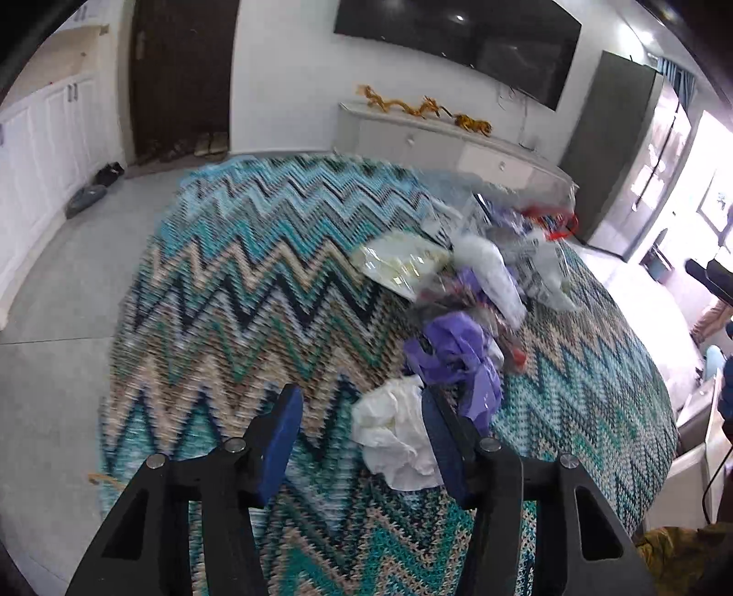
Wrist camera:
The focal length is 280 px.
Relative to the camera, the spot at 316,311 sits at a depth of 20 centimetres.
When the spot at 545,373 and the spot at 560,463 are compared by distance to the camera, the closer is the spot at 560,463.
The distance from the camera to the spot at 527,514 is 12 centimetres.
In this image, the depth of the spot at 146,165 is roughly 131 centimetres.
